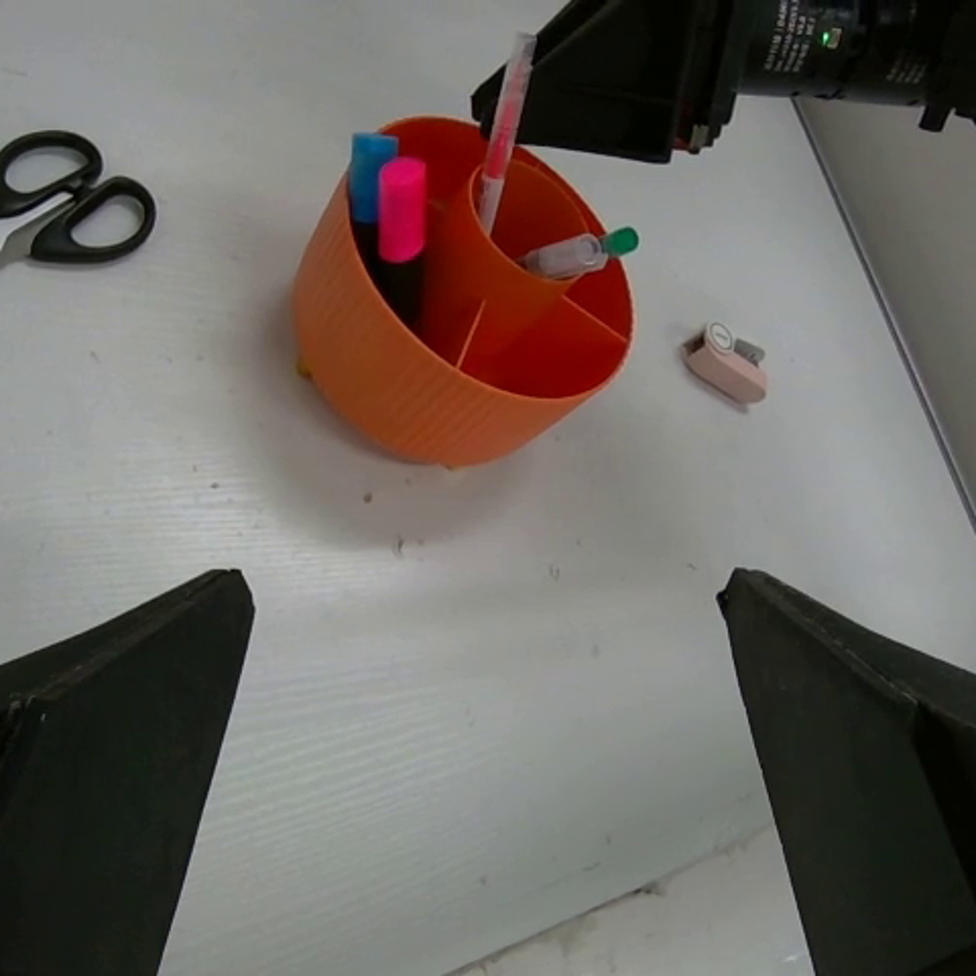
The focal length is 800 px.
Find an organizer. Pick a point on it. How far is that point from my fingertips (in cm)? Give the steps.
Where the fingertips would meet: at (486, 586), depth ≈ 14.9 cm
Organizer: at (478, 395), depth ≈ 32.7 cm
Forward = object depth - fingertip depth = 32.7 - 14.9 = 17.8 cm
Right of the fingertips ≈ -1.0 cm
Down from the fingertips ≈ -5.9 cm
Straight-line distance = √(forward² + right² + down²) = √(17.8² + (-1.0)² + (-5.9)²) = 18.8 cm
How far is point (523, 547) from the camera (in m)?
0.42
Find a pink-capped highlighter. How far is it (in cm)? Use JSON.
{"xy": [401, 224], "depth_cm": 30.7}
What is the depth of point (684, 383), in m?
0.55
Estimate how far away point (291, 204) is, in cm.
41.8
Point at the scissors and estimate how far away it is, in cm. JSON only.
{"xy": [31, 224], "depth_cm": 33.3}
